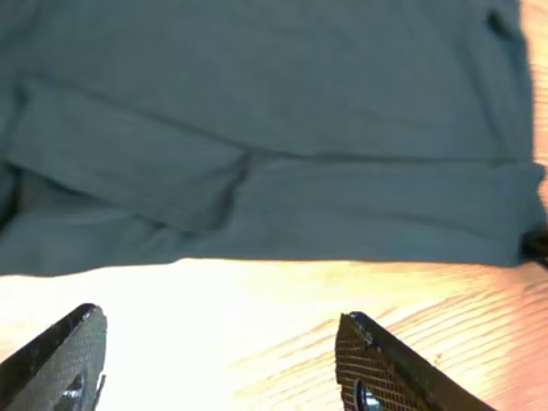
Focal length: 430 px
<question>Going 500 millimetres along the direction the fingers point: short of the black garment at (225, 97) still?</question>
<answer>No.</answer>
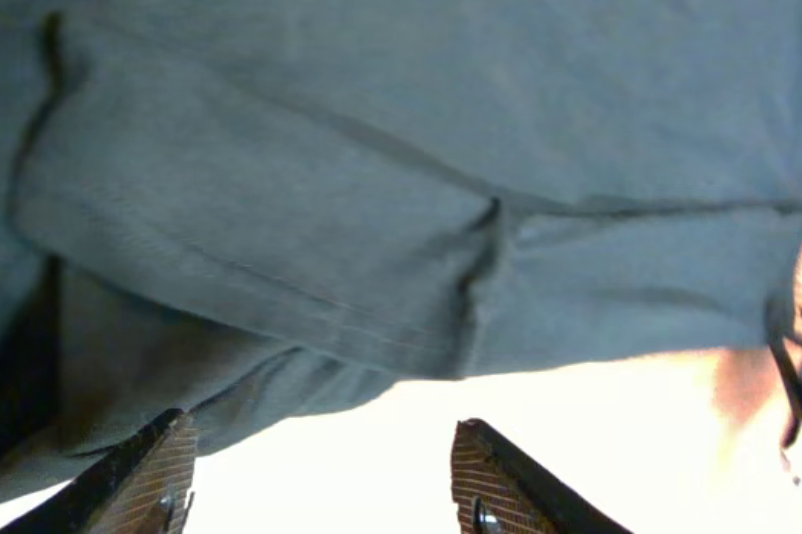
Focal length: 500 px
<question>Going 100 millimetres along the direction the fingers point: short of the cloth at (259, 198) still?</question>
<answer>No.</answer>
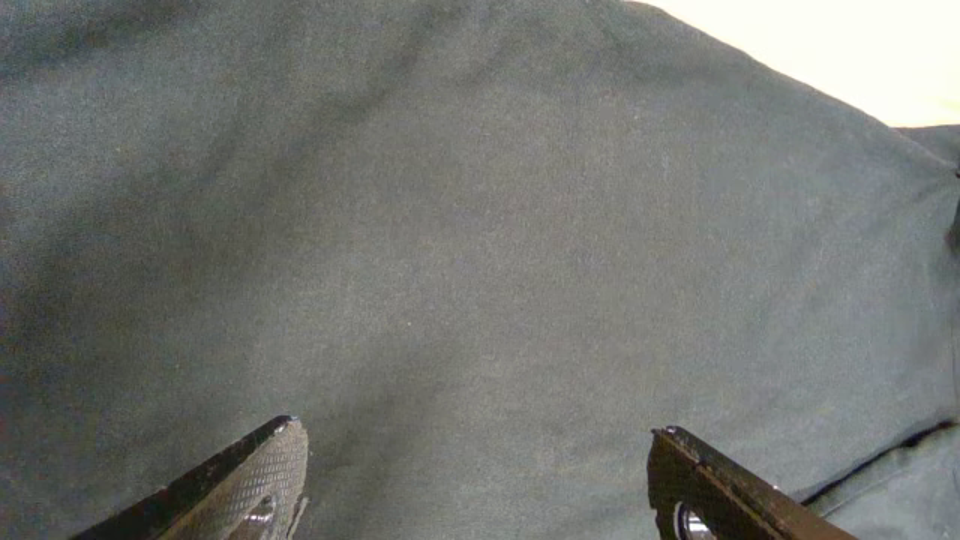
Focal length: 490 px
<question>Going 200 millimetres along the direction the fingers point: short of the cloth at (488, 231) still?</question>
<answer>No.</answer>
